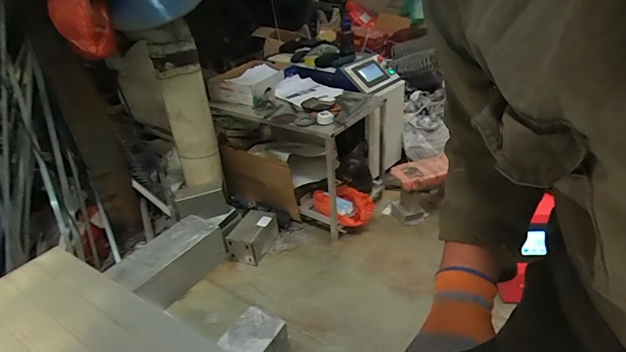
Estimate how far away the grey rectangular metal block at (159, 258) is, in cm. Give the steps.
Edge pixels: (128, 289), (219, 227)
True size ≈ 24.0 cm
Apparent size = sqrt((219 - 128)^2 + (289 - 227)^2) = 110 px
Focal length ≈ 390 px
Depth = focal length * true size / apparent size = 390 * 24.0 / 110 = 85.1 cm
